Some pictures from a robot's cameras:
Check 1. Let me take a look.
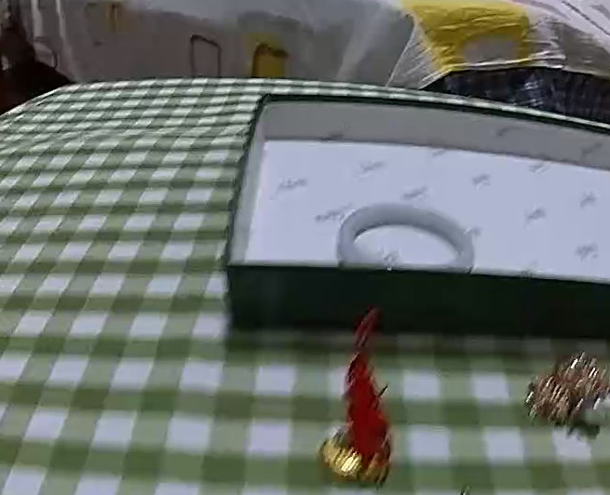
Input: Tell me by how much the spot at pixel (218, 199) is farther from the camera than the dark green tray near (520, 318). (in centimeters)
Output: About 10.1 cm
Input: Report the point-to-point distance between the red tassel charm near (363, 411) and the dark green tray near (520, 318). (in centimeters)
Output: About 8.7 cm
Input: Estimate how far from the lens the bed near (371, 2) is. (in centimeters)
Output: About 60.1 cm
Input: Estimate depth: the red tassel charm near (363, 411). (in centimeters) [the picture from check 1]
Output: About 19.4 cm
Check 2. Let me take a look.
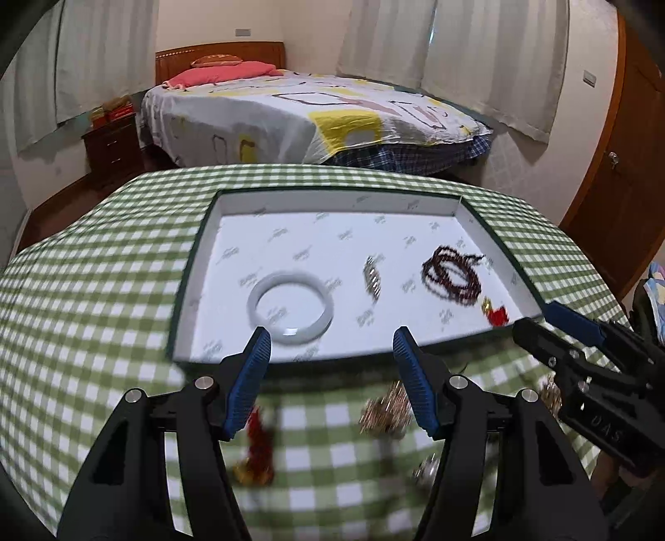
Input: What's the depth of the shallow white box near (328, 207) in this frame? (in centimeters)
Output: About 30.7 cm
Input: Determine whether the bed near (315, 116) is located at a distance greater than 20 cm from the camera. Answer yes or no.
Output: Yes
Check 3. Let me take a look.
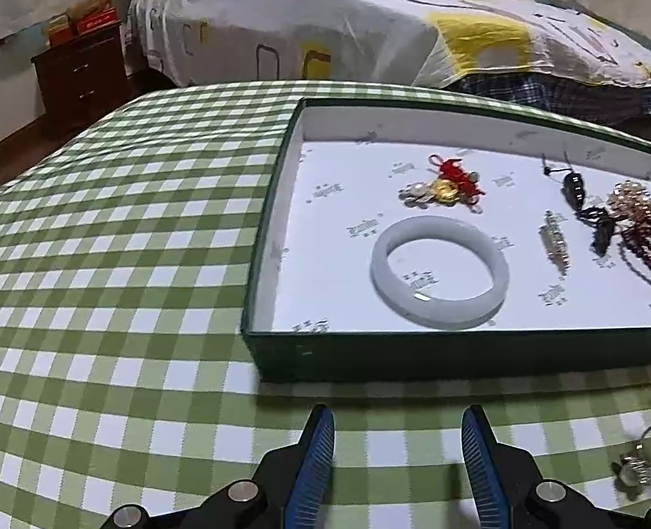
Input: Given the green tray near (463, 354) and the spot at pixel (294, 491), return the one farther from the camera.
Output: The green tray near (463, 354)
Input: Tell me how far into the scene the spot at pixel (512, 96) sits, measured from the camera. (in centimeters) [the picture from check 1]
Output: About 70.6 cm
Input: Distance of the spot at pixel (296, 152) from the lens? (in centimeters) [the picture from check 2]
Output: About 47.6 cm
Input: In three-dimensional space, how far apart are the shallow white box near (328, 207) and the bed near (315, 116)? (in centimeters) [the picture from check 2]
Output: About 26.5 cm
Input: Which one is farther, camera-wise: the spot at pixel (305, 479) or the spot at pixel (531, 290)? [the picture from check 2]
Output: The spot at pixel (531, 290)
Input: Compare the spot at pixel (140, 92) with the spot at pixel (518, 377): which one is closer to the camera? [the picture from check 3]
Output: The spot at pixel (518, 377)
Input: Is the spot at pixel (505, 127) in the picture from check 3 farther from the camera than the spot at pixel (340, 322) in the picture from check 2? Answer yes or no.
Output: Yes
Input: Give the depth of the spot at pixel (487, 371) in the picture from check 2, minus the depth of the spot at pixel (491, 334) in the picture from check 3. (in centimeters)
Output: 5.4 cm
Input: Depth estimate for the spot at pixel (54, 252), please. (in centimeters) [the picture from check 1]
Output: About 28.9 cm
